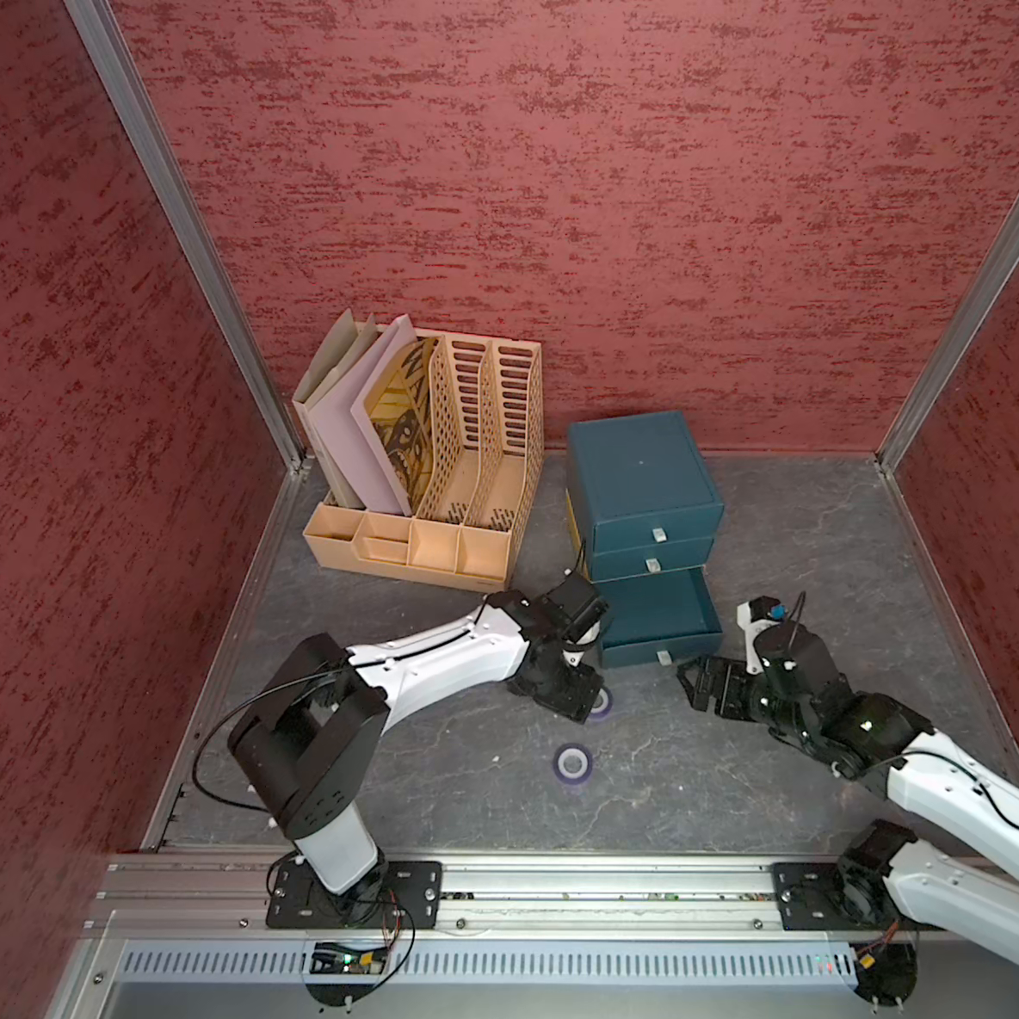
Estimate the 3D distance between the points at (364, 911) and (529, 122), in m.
0.965
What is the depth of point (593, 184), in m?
0.868
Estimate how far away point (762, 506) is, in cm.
115.9
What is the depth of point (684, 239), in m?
0.929
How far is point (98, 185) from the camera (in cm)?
75.4
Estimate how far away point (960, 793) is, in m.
0.511
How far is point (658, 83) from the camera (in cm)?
77.0
